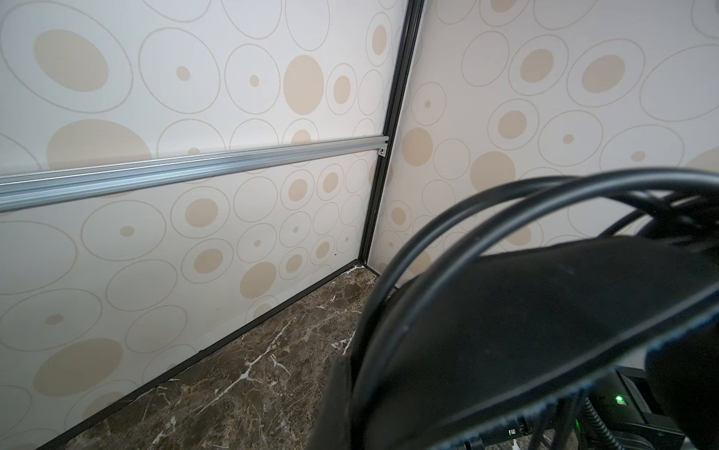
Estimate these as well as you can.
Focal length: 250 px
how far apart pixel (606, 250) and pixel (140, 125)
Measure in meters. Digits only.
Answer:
0.499
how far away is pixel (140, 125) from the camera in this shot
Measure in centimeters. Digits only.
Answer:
36.1
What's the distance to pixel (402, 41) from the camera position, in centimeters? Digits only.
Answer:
67.3
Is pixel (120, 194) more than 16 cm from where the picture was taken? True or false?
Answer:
True.
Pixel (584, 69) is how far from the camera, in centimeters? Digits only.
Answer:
48.5
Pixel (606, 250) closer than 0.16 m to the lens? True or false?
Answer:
True.
